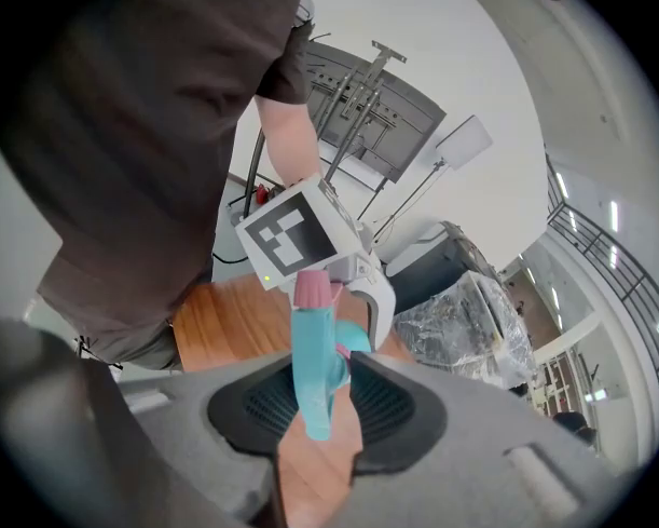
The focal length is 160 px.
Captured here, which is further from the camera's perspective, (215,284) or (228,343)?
(215,284)

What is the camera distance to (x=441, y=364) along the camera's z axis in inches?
18.70

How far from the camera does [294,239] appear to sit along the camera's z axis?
0.107 metres

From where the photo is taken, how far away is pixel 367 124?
92.3 centimetres

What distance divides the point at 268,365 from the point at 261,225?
0.085 m

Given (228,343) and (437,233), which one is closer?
(228,343)

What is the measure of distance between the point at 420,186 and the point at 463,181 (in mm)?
441

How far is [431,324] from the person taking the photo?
2.188ft

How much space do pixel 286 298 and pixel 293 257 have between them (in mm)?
335

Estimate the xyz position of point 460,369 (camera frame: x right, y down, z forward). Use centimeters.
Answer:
(52.9, 42.4, 48.1)

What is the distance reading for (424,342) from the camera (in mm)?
637

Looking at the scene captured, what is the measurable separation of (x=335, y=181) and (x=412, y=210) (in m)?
0.732

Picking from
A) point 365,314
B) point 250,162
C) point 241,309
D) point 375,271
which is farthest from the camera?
point 250,162

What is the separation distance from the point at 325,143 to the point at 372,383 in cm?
143.1

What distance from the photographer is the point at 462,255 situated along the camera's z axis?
95.1 cm

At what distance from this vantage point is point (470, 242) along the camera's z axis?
1.020 m

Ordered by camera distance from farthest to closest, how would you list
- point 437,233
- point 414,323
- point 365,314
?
1. point 437,233
2. point 414,323
3. point 365,314

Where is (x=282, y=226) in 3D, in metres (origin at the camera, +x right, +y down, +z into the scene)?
(-0.031, -0.024, 0.102)

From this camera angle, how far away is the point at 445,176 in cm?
111.8

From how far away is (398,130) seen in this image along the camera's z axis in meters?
0.905

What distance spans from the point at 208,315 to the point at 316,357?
355mm

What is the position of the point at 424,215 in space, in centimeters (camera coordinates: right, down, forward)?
(88.6, -45.8, 137.5)
